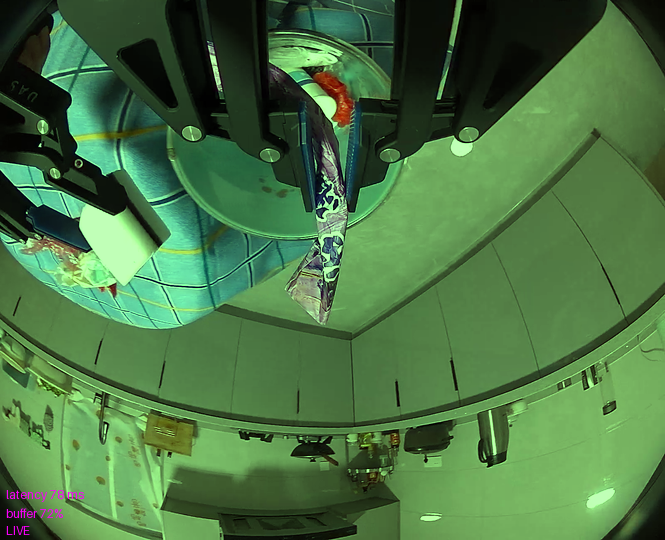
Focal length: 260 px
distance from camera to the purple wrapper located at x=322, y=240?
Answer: Roughly 12.3 cm
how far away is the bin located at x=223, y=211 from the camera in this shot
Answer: Roughly 25.8 cm
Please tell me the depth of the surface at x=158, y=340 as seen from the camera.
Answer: Roughly 118.7 cm
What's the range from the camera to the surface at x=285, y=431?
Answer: Roughly 125.0 cm
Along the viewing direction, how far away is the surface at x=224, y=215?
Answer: Roughly 25.7 cm
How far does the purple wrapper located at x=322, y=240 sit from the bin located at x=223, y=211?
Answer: Roughly 18.3 cm
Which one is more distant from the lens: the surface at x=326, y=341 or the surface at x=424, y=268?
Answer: The surface at x=326, y=341
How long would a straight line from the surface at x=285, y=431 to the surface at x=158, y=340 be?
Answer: Roughly 90.5 cm
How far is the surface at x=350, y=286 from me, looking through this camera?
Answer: Roughly 144.6 cm
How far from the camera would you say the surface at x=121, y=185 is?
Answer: Roughly 9.9 cm
